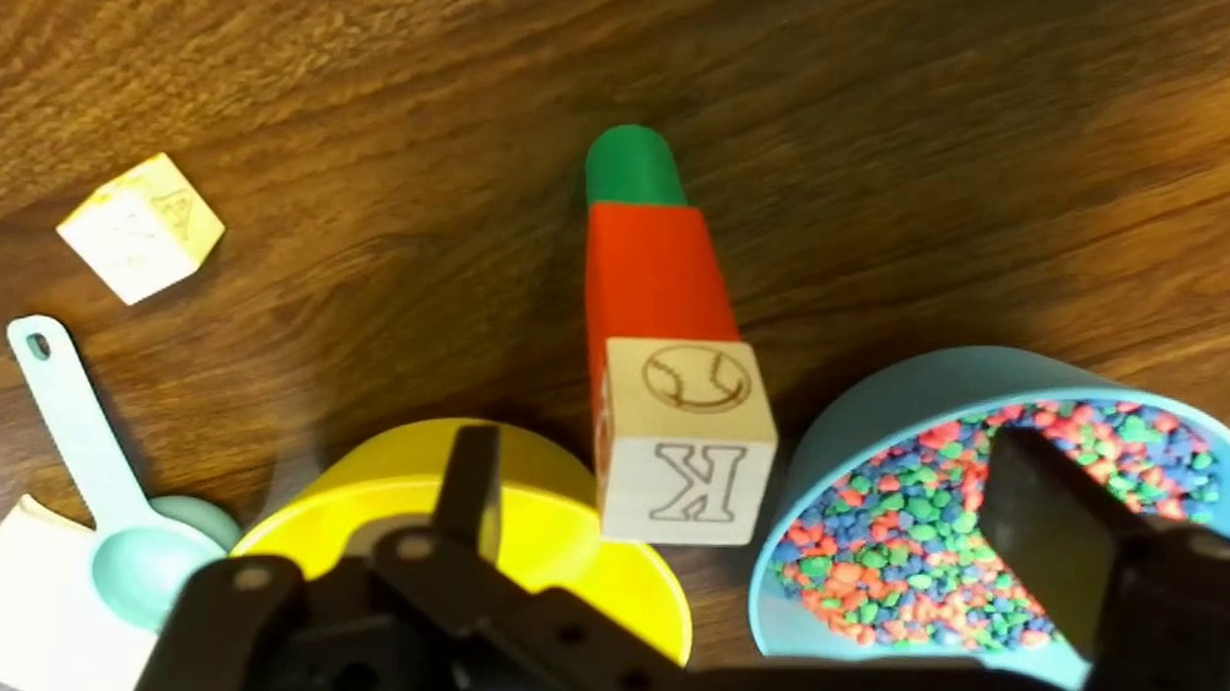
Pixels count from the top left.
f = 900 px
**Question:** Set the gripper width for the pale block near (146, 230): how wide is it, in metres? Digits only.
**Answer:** 0.039

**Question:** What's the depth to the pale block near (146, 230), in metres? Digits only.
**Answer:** 0.272

